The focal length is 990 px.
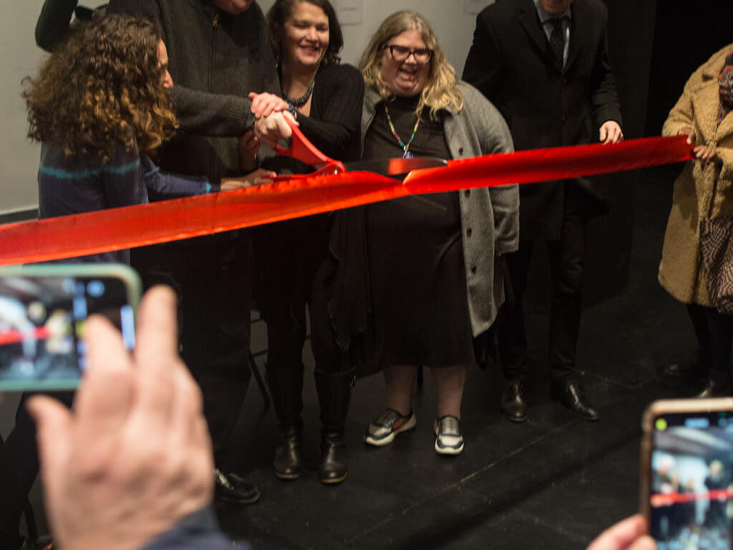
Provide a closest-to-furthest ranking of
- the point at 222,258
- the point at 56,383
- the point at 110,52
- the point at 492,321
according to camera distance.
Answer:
the point at 56,383 → the point at 110,52 → the point at 222,258 → the point at 492,321

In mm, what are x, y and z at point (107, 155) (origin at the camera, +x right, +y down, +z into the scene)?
(-665, -308, 2720)

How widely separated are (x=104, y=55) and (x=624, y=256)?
3.74 m

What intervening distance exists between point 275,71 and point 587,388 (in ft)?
6.62

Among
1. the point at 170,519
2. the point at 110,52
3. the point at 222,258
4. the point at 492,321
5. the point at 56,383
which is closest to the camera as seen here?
the point at 170,519

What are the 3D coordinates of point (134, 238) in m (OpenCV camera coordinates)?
(-0.62, -0.09, 2.80)

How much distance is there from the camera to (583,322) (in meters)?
5.22

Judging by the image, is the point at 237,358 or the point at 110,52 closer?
the point at 110,52

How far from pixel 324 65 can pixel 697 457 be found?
8.12 feet

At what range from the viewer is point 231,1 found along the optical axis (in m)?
3.11

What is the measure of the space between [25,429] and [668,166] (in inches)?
303

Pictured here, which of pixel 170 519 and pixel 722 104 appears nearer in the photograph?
pixel 170 519

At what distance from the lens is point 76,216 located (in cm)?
273

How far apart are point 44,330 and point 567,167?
116 inches

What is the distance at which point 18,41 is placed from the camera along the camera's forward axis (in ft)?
20.4

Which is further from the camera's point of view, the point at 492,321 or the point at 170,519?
the point at 492,321

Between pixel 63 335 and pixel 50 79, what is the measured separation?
1.71 metres

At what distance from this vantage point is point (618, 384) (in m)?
4.41

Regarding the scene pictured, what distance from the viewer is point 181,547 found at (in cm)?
77

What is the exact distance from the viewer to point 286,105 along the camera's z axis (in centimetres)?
318

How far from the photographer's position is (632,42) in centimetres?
524

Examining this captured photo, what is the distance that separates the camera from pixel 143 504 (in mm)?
769

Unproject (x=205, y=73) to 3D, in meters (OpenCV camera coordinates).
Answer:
(-0.48, -0.61, 3.15)
